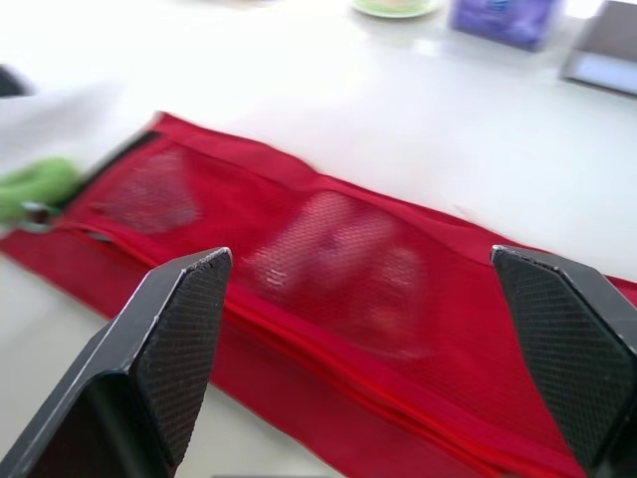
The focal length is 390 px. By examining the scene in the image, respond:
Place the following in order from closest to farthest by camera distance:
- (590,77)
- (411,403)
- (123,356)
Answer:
(123,356), (411,403), (590,77)

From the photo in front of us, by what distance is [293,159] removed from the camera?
31.9cm

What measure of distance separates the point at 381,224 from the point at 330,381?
115mm

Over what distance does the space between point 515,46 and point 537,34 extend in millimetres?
25

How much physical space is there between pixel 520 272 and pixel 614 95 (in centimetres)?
43.7

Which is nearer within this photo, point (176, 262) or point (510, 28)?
point (176, 262)

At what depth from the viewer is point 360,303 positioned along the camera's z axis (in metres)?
0.231

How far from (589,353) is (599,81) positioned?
450 millimetres

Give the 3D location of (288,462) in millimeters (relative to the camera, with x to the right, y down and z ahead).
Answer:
(-15, 107, 182)

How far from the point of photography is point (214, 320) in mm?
88

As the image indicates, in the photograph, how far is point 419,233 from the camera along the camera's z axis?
26.8 cm

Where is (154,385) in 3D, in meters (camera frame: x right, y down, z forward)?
(-0.026, 0.023, 0.061)

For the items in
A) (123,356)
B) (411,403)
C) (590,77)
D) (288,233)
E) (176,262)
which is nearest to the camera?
(123,356)

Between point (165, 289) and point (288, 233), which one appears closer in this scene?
point (165, 289)

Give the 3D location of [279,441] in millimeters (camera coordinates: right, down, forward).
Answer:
(-20, 100, 188)

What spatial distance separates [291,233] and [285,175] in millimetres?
58

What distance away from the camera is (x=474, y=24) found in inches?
18.59

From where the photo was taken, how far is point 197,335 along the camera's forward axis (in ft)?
0.252

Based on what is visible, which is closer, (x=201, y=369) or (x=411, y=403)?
(x=201, y=369)

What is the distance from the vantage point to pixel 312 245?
0.265 m

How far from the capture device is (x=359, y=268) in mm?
248

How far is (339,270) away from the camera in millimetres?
247

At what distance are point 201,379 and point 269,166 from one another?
0.820ft
